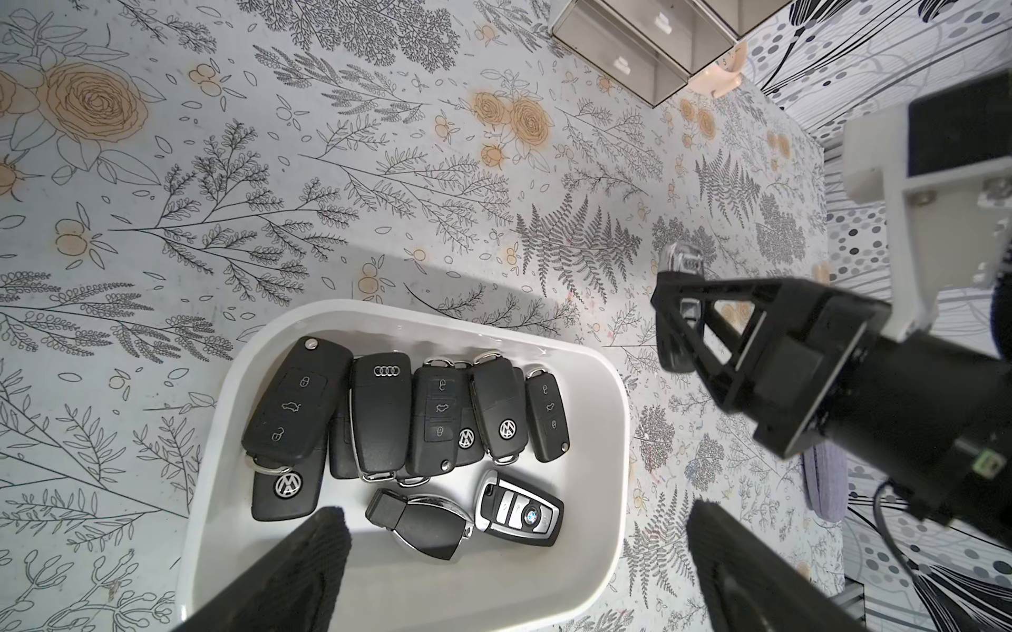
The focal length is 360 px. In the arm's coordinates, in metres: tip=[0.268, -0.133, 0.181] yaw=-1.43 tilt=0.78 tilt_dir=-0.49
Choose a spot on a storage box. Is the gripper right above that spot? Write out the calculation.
Storage box: at (591, 493)
Where the gripper would land: (397, 438)
Error right in the image ≈ 0.155 m
Error up in the image ≈ -0.055 m
Image right, in the arm's axes = (cos(yaw), sin(yaw)) = (cos(-1.43), sin(-1.43)) = (0.140, -0.990)
Image up, in the arm's axes = (-sin(yaw), cos(yaw)) = (0.990, 0.140)
Move = error right × image right + error up × image up = 0.155 × (0.140, -0.990) + (-0.055) × (0.990, 0.140) = (-0.033, -0.161) m
Goal = tip + move = (0.268, -0.133) + (-0.033, -0.161) = (0.235, -0.294) m
Length of the move = √((-0.033)² + (-0.161)²) = 0.164 m
Lined up (within 0.02 m)? 0.164 ≥ 0.02, so no
